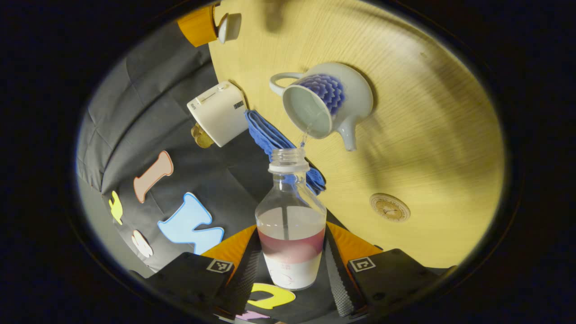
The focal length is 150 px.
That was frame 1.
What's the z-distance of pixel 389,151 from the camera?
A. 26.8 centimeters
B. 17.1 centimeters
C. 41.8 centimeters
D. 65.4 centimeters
B. 17.1 centimeters
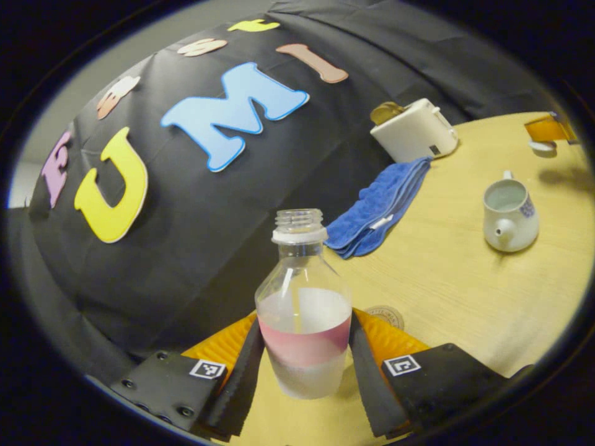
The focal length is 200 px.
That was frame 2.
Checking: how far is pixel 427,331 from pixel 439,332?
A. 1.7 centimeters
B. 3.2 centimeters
A. 1.7 centimeters
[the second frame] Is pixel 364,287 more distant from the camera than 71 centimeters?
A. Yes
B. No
B. No
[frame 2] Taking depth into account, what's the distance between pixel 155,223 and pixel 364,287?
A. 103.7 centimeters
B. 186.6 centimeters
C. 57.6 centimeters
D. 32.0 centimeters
C. 57.6 centimeters
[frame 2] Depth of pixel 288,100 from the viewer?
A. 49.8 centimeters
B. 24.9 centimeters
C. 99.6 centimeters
A. 49.8 centimeters
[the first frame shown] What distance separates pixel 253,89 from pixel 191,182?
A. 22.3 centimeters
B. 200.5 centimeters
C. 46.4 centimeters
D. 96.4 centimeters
C. 46.4 centimeters
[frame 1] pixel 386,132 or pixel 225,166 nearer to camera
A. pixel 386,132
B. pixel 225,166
A. pixel 386,132
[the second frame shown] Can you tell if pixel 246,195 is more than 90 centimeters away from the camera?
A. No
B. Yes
A. No
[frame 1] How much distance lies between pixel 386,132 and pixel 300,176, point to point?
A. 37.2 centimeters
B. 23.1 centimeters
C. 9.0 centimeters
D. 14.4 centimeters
D. 14.4 centimeters
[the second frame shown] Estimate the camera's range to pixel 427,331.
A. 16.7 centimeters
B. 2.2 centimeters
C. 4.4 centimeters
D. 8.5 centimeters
A. 16.7 centimeters
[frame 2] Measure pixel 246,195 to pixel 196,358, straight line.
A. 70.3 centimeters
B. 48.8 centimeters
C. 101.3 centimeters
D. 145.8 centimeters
B. 48.8 centimeters
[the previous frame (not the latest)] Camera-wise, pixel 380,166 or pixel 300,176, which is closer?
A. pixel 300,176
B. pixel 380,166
A. pixel 300,176
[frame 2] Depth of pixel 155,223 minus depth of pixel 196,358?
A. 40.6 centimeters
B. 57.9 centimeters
A. 40.6 centimeters
